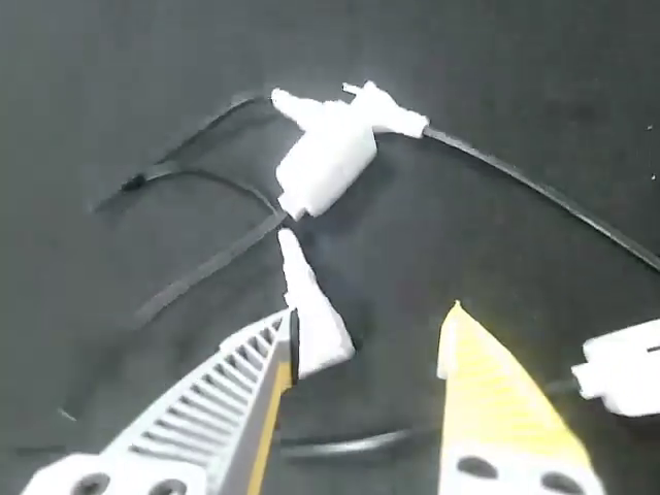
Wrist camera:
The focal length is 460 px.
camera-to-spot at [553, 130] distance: 8.8 in
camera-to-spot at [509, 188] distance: 8.7 in
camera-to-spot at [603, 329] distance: 7.5 in
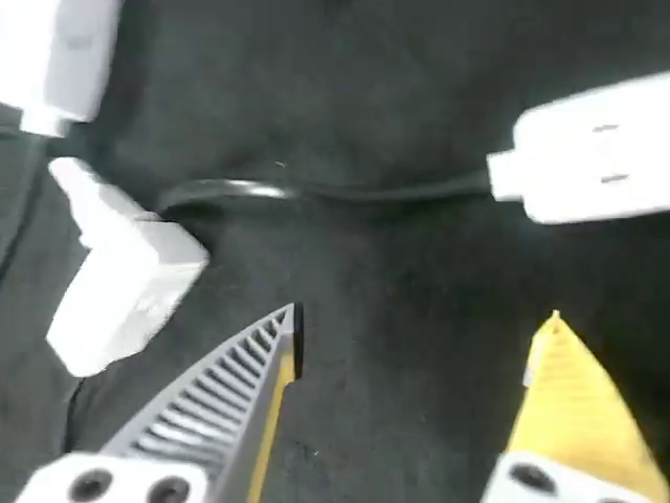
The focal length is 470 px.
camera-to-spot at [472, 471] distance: 5.5 in
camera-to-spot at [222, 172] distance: 6.5 in
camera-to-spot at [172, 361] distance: 6.9 in
